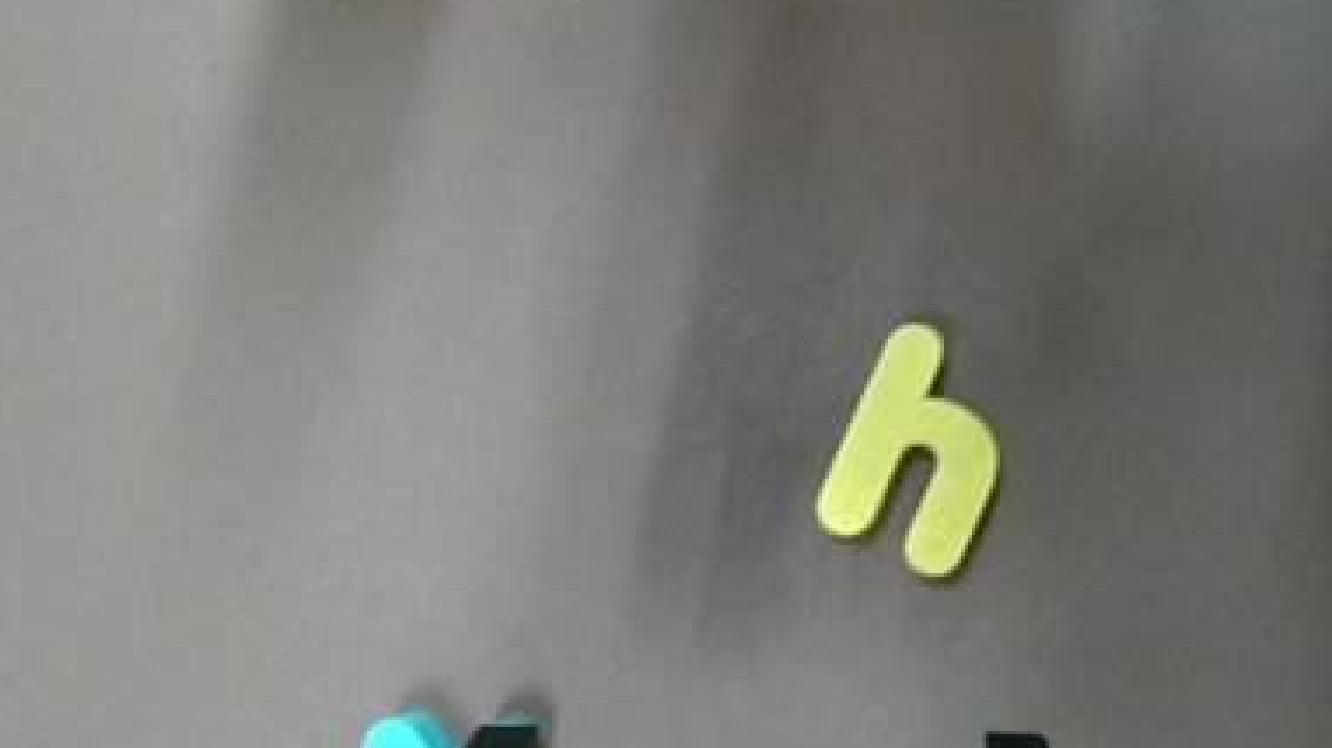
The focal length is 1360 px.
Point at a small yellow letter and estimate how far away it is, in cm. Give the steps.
Location: (896, 417)
Edges: (855, 420), (995, 482)
Size in the image = sqrt((995 - 855)^2 + (482 - 420)^2) = 153 px
Actual size: about 2.3 cm
Distance = focal length * actual size / size in the image = 1360 * 2.3 / 153 = 20.4 cm
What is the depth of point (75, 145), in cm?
23.3
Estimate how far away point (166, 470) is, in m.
0.22
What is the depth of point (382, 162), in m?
0.23
